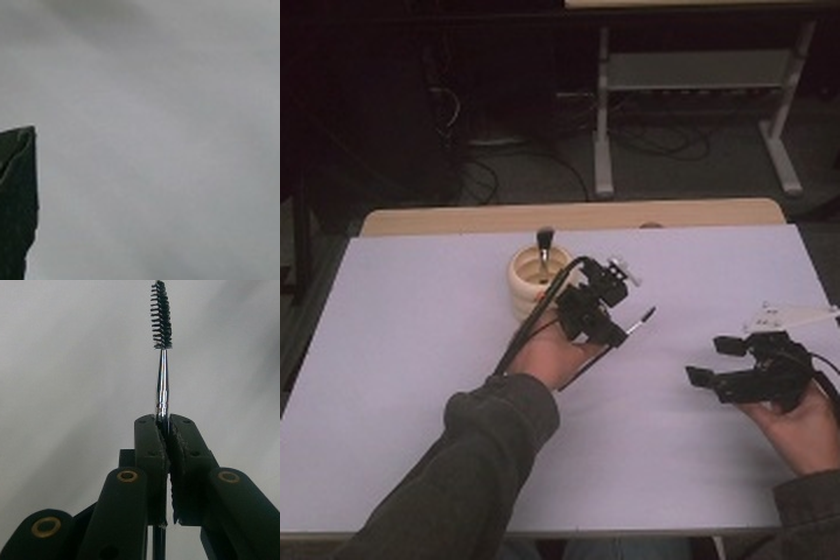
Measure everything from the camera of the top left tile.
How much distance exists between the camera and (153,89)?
0.702 feet

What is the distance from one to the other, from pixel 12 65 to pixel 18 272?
16.4cm

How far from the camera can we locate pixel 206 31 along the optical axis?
230 millimetres

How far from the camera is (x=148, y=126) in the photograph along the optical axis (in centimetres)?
20.3

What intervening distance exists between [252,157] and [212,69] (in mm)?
49

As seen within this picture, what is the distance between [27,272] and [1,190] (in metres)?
0.104

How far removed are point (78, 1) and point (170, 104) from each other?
3.52 inches

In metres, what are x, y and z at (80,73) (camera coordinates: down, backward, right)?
(-0.031, -0.225, -0.028)

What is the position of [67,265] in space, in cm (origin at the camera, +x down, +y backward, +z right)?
(4.5, -17.3, -2.6)

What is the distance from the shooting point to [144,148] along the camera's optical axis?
0.645 ft

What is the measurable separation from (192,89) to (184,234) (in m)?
0.068

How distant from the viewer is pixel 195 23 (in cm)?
23.4

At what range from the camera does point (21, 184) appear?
0.292ft

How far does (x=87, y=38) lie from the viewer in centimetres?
23.8

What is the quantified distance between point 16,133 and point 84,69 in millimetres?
133

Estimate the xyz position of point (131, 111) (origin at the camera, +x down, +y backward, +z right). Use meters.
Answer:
(-0.013, -0.208, -0.004)

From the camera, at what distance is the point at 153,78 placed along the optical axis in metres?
0.217

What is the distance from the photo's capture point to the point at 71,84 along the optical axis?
0.728 feet
